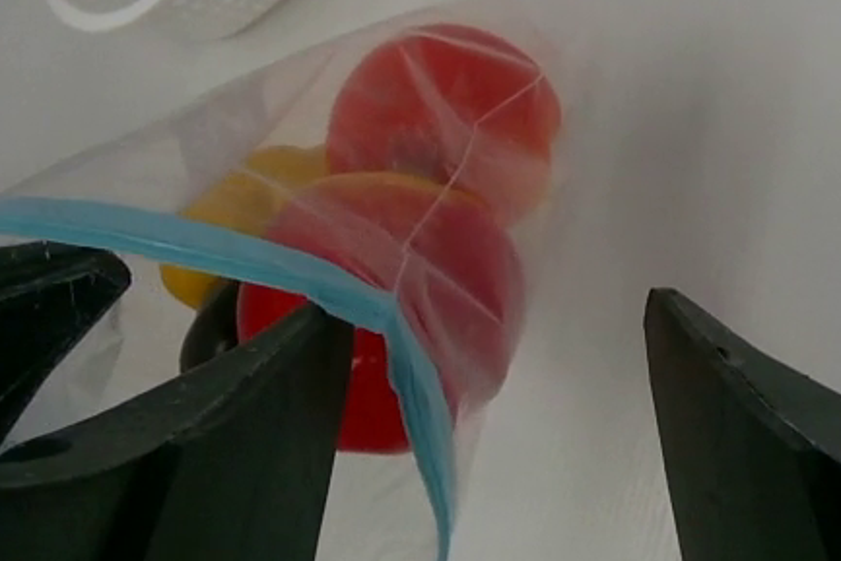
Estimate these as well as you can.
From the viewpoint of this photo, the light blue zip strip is 5.7 inches away.
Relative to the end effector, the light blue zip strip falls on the left.
